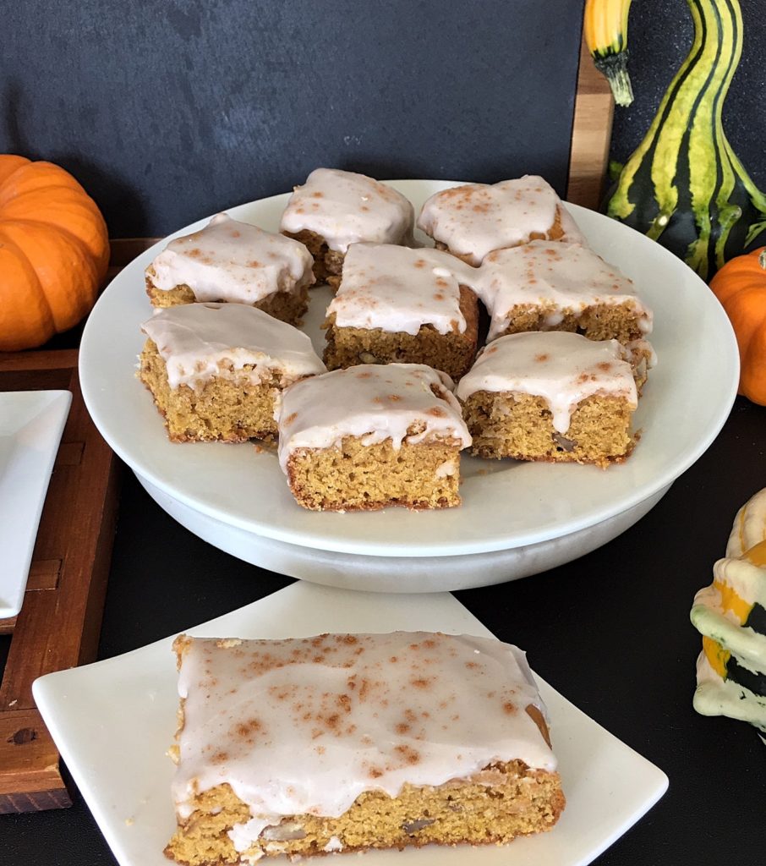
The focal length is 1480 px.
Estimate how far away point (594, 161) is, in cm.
80.2
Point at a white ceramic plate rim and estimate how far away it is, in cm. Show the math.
Position in the image: (484, 487)
Edges: (106, 435), (729, 403)
Size in the image = √((729 − 106)² + (435 − 403)²) = 624 px
Physical size ≈ 26.3 cm
Depth = focal length × physical size ÷ size in the image = 1480 × 26.3 ÷ 624 = 62.4 cm
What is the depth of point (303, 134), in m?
0.789
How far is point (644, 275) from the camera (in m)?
0.732
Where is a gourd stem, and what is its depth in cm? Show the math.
Position in the image: (616, 76)
Edges: (609, 55), (627, 105)
Size in the image = √((627 − 609)² + (105 − 55)²) = 53 px
Physical size ≈ 2.5 cm
Depth = focal length × physical size ÷ size in the image = 1480 × 2.5 ÷ 53 = 69.8 cm
